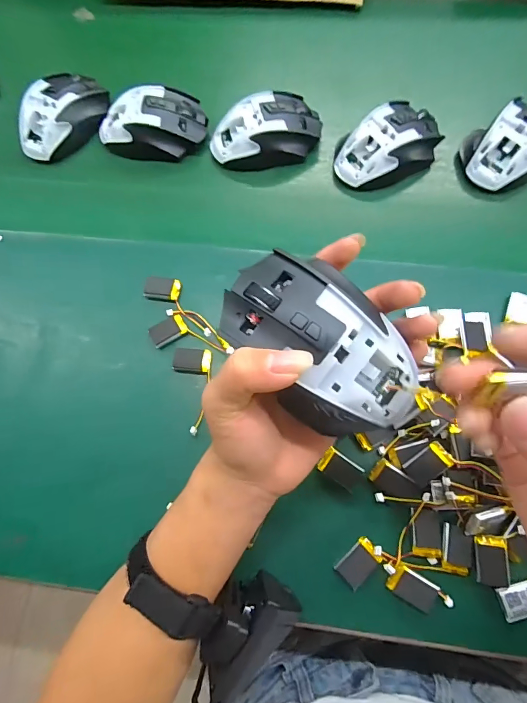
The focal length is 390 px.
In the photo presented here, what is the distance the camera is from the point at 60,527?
1.023 ft

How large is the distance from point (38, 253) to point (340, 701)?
499 mm

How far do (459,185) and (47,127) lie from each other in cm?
44.4

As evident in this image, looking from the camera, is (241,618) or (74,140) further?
(74,140)

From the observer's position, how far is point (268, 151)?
403mm

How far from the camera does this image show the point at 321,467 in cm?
30.6

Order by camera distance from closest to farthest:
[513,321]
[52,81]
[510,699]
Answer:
[513,321] < [510,699] < [52,81]

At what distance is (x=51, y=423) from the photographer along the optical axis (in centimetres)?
33.7

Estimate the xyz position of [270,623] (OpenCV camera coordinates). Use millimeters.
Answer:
(4, 164, 235)

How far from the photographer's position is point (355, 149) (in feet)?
1.304

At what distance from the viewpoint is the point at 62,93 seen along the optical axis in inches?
16.66

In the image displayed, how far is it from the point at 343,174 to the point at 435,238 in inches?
5.50

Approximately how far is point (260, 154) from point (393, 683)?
52.3cm

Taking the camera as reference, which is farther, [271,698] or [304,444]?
[271,698]

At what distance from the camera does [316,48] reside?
559mm

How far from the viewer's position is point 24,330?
36.5 centimetres

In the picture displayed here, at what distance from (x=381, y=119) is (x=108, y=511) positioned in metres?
0.442

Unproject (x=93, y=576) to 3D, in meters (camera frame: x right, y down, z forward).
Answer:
(-0.130, 0.172, 0.299)

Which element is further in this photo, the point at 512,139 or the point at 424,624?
the point at 512,139

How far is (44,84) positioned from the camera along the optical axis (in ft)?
1.404

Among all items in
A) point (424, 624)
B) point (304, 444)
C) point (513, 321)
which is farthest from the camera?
point (513, 321)

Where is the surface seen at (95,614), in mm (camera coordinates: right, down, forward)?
(-109, 170, 253)
